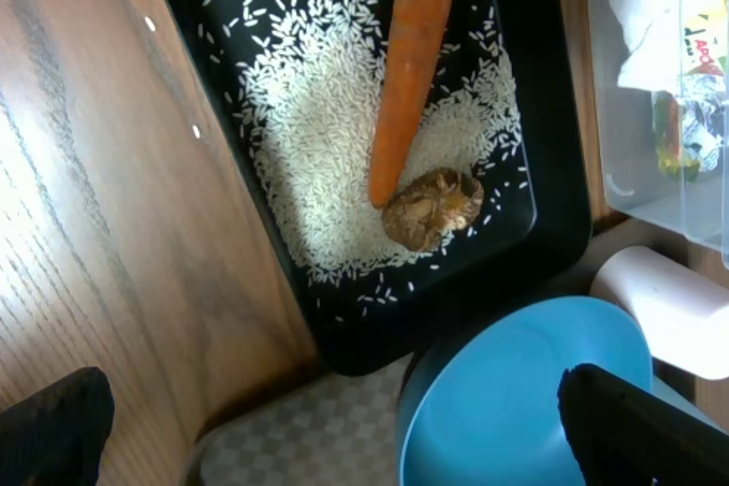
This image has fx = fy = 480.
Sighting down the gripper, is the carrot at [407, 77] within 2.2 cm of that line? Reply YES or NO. NO
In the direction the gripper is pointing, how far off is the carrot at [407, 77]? Roughly 18.4 cm
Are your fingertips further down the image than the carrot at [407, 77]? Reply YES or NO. YES
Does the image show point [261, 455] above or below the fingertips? Below
